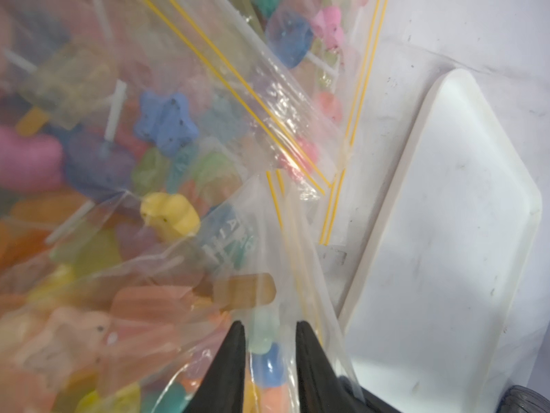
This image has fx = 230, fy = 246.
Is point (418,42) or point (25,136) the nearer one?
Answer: point (25,136)
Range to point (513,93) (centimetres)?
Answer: 24.4cm
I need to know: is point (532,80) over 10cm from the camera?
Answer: yes
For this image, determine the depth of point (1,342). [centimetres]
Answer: 7.2cm
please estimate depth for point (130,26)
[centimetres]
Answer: 8.0cm
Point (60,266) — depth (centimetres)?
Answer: 8.2cm
